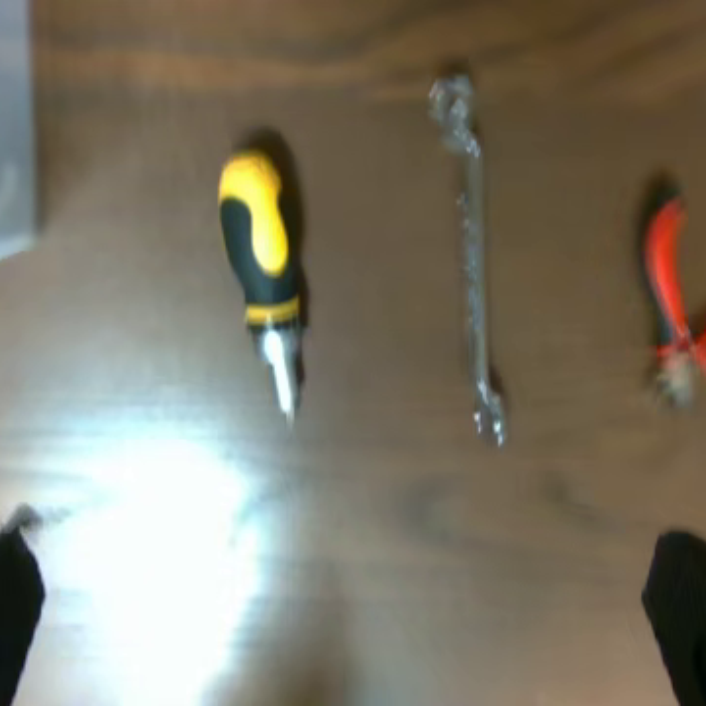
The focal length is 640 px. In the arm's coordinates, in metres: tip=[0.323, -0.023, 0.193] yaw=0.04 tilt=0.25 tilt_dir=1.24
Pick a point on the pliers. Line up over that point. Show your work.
Pliers: pixel (689, 352)
Where the gripper would land: (298, 344)
Offset right in the image ≈ 0.192 m
Offset up in the image ≈ -0.007 m
Image right, in the arm's axes = (cos(yaw), sin(yaw)) = (cos(0.04), sin(0.04)) = (0.999, 0.040)
Image up, in the arm's axes = (-sin(yaw), cos(yaw)) = (-0.040, 0.999)
Move = offset right × image right + offset up × image up = 0.192 × (0.999, 0.040) + (-0.007) × (-0.040, 0.999) = (0.192, 0.001) m
Target = tip + move = (0.323, -0.023) + (0.192, 0.001) = (0.515, -0.022) m
Distance to move = √(0.192² + 0.001²) = 0.192 m
Already lined up (within 0.02 m)? 0.192 ≥ 0.02, so no
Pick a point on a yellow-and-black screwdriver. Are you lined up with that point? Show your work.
Yellow-and-black screwdriver: pixel (253, 218)
Where the gripper would land: (298, 344)
Offset right in the image ≈ -0.019 m
Offset up in the image ≈ 0.056 m
Image right, in the arm's axes = (cos(yaw), sin(yaw)) = (cos(0.04), sin(0.04)) = (0.999, 0.040)
Image up, in the arm's axes = (-sin(yaw), cos(yaw)) = (-0.040, 0.999)
Move = offset right × image right + offset up × image up = -0.019 × (0.999, 0.040) + 0.056 × (-0.040, 0.999) = (-0.021, 0.055) m
Target = tip + move = (0.323, -0.023) + (-0.021, 0.055) = (0.302, 0.032) m
Distance to move = √((-0.021)² + 0.055²) = 0.059 m
Lined up (within 0.02 m)? 0.059 ≥ 0.02, so no
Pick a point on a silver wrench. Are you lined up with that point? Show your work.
Silver wrench: pixel (450, 91)
Where the gripper would land: (298, 344)
Offset right in the image ≈ 0.068 m
Offset up in the image ≈ 0.112 m
Image right, in the arm's axes = (cos(yaw), sin(yaw)) = (cos(0.04), sin(0.04)) = (0.999, 0.040)
Image up, in the arm's axes = (-sin(yaw), cos(yaw)) = (-0.040, 0.999)
Move = offset right × image right + offset up × image up = 0.068 × (0.999, 0.040) + 0.112 × (-0.040, 0.999) = (0.063, 0.115) m
Target = tip + move = (0.323, -0.023) + (0.063, 0.115) = (0.386, 0.092) m
Distance to move = √(0.063² + 0.115²) = 0.131 m
Lined up (within 0.02 m)? 0.131 ≥ 0.02, so no
